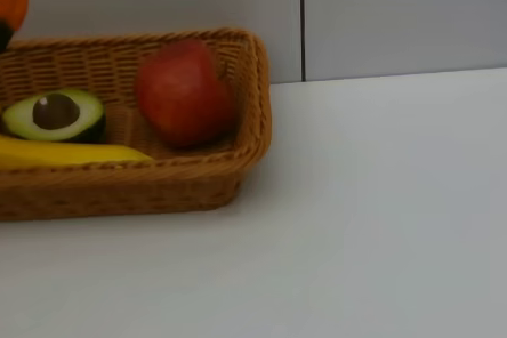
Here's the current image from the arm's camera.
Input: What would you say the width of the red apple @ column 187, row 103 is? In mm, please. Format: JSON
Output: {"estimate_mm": 69}
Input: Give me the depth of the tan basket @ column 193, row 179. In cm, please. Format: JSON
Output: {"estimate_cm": 48.6}
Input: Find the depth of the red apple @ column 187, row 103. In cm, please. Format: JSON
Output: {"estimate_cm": 53.4}
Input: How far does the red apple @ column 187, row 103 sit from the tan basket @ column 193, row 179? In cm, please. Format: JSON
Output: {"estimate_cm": 8.1}
